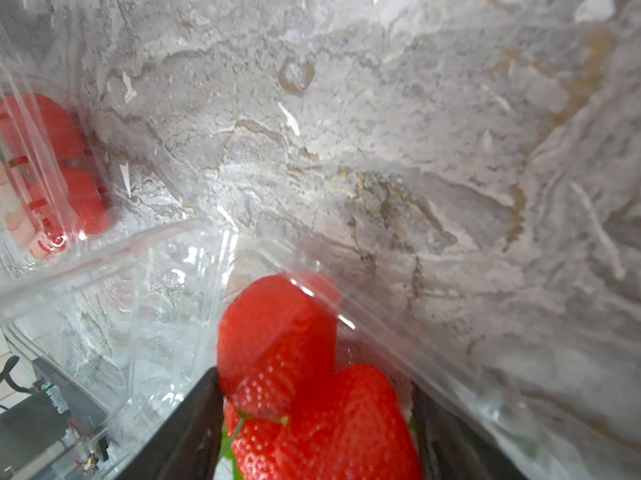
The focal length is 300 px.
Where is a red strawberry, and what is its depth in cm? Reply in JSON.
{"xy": [345, 442], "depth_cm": 7.9}
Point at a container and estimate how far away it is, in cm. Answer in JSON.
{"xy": [115, 317], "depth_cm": 24.2}
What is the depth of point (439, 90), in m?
0.08
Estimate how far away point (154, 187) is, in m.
0.17
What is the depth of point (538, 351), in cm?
8.4
